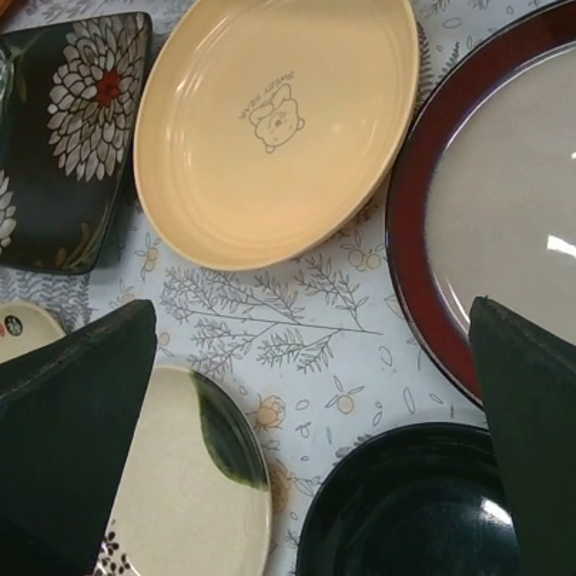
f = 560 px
the black square floral plate at 52,130 forward distance from tips along the gripper's axis - 26.7 cm.
TCP lateral offset to the black square floral plate at 52,130 - Left by 20.9 cm.
